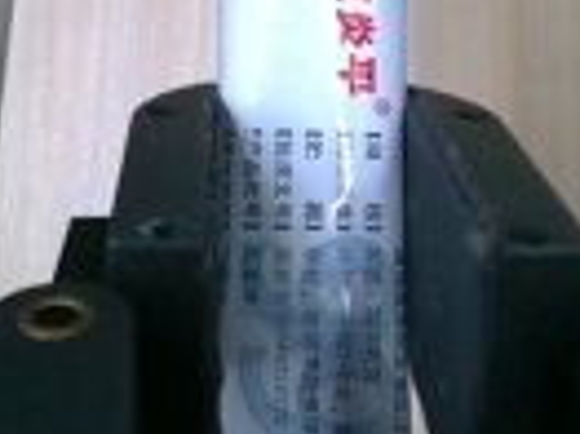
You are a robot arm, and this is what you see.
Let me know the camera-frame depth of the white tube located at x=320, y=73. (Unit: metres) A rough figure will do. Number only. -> 0.09
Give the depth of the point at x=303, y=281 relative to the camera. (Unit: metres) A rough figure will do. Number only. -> 0.09
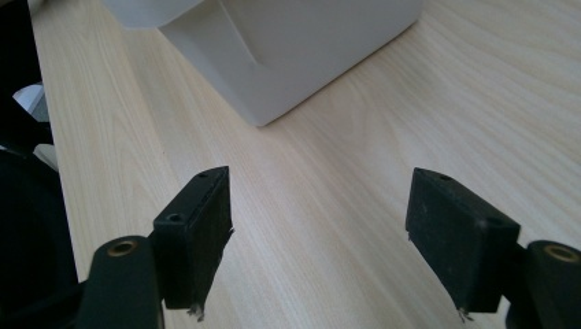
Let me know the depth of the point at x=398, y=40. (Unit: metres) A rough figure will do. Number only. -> 0.23
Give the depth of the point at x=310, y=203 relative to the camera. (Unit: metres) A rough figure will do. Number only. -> 0.20
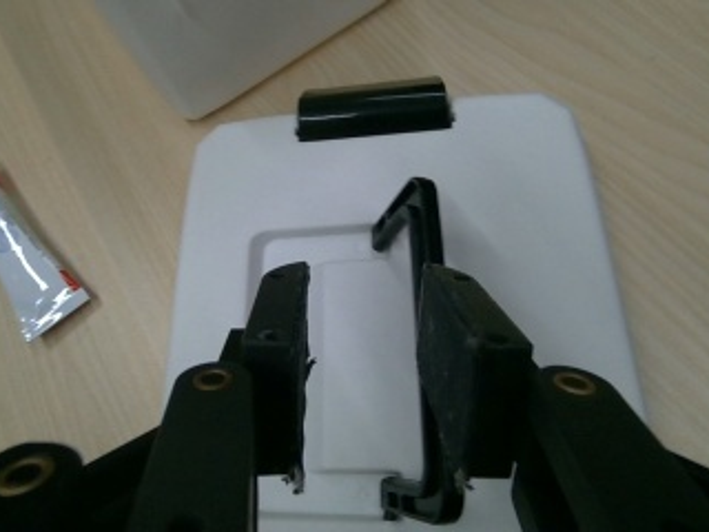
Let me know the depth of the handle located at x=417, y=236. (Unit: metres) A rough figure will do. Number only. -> 0.16
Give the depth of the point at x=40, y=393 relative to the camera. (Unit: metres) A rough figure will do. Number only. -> 0.22
